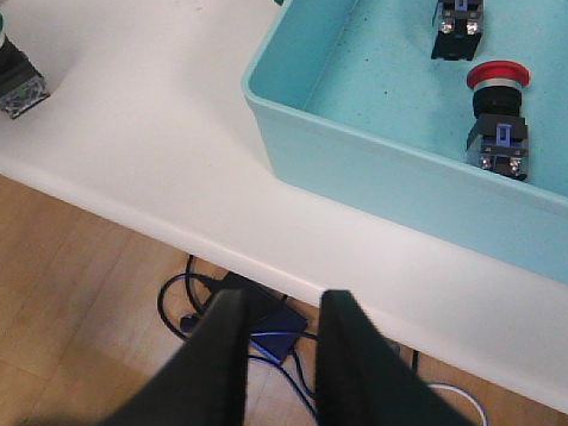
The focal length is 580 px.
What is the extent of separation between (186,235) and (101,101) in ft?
0.415

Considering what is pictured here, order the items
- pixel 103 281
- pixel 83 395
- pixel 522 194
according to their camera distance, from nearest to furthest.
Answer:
1. pixel 522 194
2. pixel 83 395
3. pixel 103 281

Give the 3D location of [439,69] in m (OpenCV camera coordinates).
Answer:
(0.112, -0.103, 0.419)

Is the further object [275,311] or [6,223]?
[6,223]

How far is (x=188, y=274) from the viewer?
1.165 m

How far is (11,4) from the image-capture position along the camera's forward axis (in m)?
0.467

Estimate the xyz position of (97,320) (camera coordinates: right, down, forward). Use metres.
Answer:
(-0.360, 0.207, 1.143)

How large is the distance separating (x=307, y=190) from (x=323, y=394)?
288 millimetres

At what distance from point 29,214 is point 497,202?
1.153 metres

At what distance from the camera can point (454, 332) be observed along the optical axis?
1.136ft

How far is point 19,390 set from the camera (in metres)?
1.095

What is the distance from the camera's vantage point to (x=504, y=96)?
14.21 inches

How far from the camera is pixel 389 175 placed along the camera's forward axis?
1.029ft

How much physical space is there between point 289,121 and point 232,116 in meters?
0.121

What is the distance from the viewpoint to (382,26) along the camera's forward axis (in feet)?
1.437

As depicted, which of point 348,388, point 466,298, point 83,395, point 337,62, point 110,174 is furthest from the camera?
point 83,395

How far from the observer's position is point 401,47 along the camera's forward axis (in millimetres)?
429

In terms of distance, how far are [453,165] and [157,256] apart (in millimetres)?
977

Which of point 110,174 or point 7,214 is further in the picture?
point 7,214

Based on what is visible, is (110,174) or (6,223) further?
(6,223)

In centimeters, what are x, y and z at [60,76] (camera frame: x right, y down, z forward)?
(-16.6, -10.1, 43.4)

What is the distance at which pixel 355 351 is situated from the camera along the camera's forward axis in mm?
89

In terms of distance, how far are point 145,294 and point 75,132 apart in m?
0.787
